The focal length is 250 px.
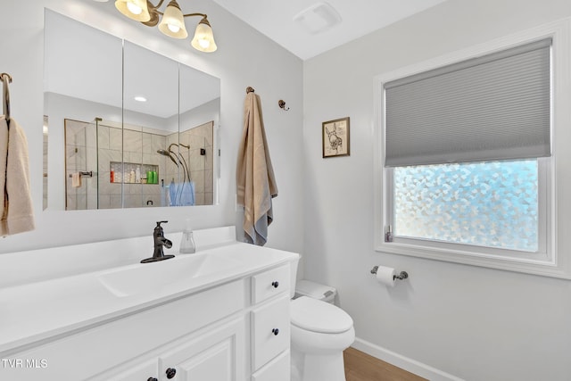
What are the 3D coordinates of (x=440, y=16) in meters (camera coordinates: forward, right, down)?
(1.62, 0.99, -1.11)

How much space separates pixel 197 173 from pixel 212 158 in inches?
5.6

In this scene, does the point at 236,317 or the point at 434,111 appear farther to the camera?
the point at 434,111

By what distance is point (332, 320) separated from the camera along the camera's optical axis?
4.76 feet

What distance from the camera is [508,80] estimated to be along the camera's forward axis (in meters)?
1.42

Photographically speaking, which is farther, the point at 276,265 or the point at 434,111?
the point at 434,111

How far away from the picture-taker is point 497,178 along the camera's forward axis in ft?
4.92

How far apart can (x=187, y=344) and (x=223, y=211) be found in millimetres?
877

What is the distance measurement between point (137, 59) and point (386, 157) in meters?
1.65

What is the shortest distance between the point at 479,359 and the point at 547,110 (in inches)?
56.5

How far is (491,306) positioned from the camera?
4.75 feet

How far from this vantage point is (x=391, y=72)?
71.4 inches

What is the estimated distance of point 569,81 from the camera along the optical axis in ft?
4.12

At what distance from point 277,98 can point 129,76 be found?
108 cm

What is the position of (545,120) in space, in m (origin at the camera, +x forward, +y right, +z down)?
(1.33, 1.36, -0.37)

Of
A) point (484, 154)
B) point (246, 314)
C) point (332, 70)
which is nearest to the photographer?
point (246, 314)

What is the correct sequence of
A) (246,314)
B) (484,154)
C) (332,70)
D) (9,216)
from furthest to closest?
(332,70) → (484,154) → (246,314) → (9,216)

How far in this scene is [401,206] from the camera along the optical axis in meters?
1.87

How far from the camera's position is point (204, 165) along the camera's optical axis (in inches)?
60.1

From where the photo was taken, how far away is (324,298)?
1.95 meters

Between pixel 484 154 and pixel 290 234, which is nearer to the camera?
pixel 484 154

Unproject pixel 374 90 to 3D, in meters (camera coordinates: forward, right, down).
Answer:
(1.88, 0.66, -0.74)

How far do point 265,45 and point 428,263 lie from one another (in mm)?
1946
